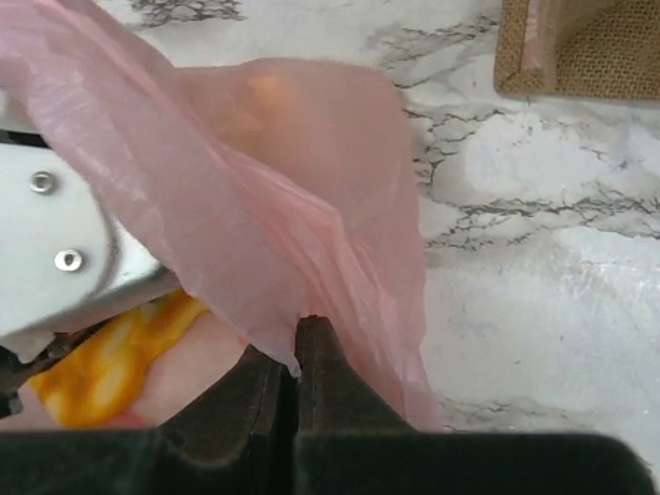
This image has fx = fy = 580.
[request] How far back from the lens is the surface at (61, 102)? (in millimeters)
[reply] 129 millimeters.
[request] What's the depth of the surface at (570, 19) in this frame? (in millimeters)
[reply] 218 millimeters.
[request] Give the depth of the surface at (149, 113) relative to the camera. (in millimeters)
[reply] 133 millimeters.
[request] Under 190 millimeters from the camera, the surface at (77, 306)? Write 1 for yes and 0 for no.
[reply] 1
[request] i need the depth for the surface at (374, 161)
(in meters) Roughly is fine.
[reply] 0.28 meters.
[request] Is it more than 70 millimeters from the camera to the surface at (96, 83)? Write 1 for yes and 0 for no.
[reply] 1
